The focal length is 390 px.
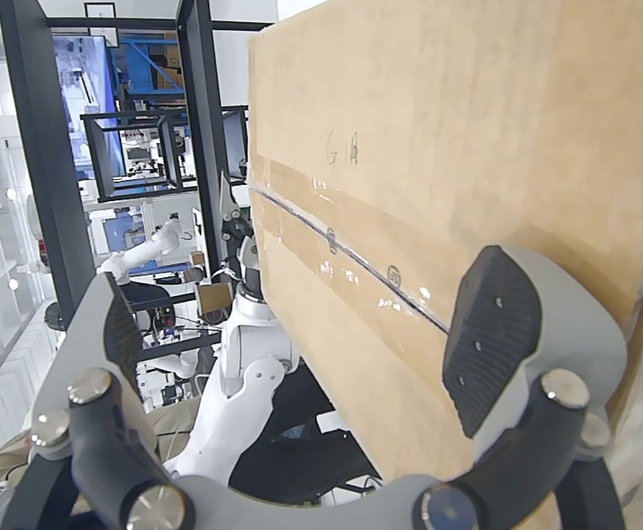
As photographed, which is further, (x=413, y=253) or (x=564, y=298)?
(x=413, y=253)

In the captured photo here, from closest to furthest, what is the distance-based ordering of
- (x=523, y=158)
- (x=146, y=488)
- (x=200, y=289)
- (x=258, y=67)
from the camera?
(x=146, y=488), (x=523, y=158), (x=258, y=67), (x=200, y=289)

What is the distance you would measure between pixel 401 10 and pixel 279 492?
38.45 inches

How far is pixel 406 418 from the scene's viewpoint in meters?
0.178

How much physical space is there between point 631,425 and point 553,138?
0.075 m

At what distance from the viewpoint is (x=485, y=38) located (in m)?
0.097

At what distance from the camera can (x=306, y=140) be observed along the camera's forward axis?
212 millimetres

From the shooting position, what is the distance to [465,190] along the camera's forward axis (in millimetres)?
116

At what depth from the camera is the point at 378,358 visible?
19.2cm

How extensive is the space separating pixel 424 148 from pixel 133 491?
116 millimetres

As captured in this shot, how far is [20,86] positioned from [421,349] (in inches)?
31.77

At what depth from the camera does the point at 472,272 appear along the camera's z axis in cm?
9.9

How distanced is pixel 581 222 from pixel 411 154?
0.207ft

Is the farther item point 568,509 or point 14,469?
point 14,469

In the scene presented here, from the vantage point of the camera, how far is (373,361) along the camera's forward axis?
0.197m

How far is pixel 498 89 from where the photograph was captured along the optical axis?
0.097m

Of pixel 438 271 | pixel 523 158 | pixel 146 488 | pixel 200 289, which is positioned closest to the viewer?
pixel 146 488

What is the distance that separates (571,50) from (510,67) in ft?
0.054

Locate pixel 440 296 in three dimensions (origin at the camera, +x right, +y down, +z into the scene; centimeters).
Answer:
(4.0, 1.2, 13.8)

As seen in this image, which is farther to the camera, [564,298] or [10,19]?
[10,19]

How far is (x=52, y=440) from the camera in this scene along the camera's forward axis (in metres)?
0.074

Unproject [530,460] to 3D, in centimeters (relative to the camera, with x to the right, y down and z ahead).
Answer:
(3.3, 3.2, 6.5)

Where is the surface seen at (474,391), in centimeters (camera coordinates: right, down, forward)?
(3.4, 2.9, 9.1)
